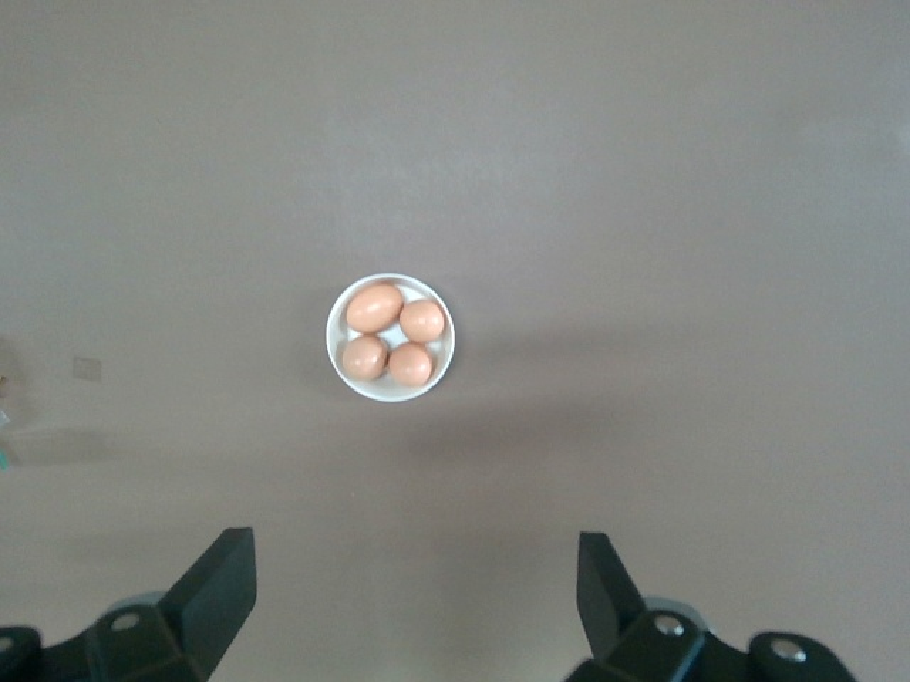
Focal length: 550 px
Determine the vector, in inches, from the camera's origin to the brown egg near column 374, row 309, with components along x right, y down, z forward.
-3.1, -1.3, 20.3
